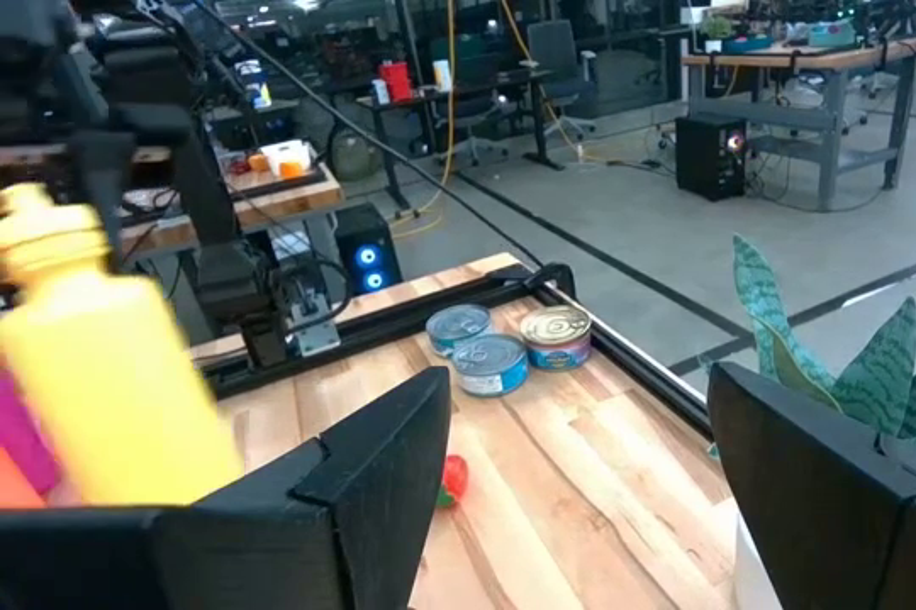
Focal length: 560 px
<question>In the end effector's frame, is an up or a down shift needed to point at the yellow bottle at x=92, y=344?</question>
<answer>Down</answer>
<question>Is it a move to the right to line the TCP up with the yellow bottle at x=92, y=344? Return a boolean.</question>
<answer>False</answer>
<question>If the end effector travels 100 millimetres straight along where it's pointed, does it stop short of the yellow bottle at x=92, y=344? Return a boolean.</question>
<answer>True</answer>
